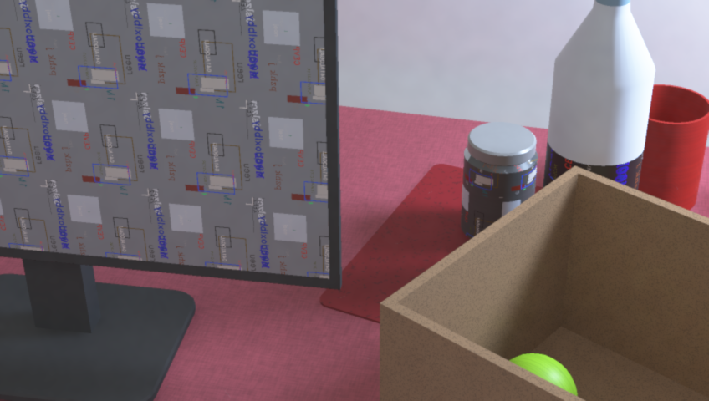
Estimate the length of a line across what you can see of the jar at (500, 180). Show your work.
Physical span ≈ 7.2 cm
Opposite edges: (463, 179), (535, 182)
Span in the image = √((535 − 463)² + (182 − 179)²) = 72 px
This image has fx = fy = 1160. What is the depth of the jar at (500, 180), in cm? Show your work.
Distance = focal length × physical span ÷ span in the image = 1160 × 7.2 ÷ 72 = 116.0 cm
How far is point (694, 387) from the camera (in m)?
1.010
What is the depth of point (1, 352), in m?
1.055
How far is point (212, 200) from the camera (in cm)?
96.2
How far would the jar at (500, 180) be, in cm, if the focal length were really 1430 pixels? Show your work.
Distance = focal length × physical span ÷ span in the image = 1430 × 7.2 ÷ 72 = 143.0 cm
